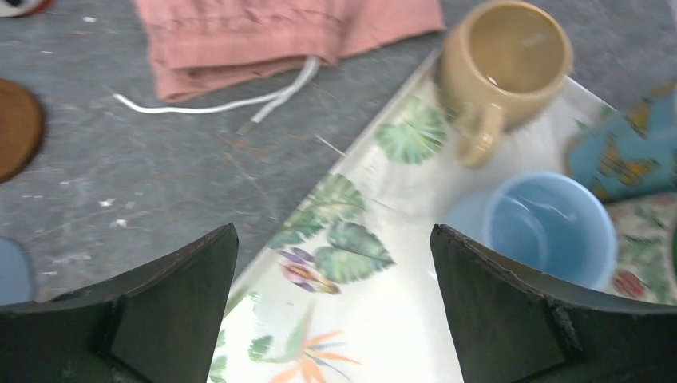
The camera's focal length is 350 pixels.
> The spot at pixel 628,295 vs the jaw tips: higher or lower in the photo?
Lower
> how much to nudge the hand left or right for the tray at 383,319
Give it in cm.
Right 4.2 cm
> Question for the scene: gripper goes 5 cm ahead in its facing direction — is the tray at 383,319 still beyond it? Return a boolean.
False
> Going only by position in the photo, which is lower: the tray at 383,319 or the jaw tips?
The tray at 383,319
